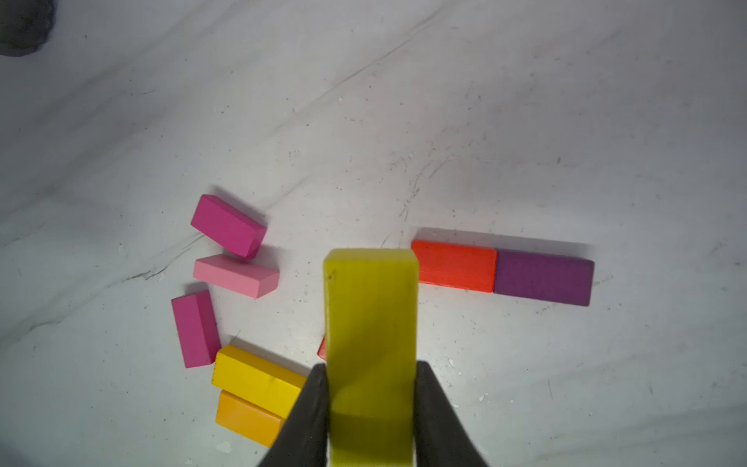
Find the true width of the dark purple block located at (551, 278). [cm]
3 centimeters.
teleop here, will the light pink block located at (224, 271) fit between the pads at 1 centimeter open?
[A] Yes [B] No
B
When you look at this photo, can you tell me which of the two, the dark purple block located at (551, 278) or the slim yellow rectangular block located at (242, 417), is positioned farther away from the camera that took it?
[A] the dark purple block [B] the slim yellow rectangular block
B
how long the light pink block located at (224, 271) in real life
[A] 4 centimeters [B] 7 centimeters
B
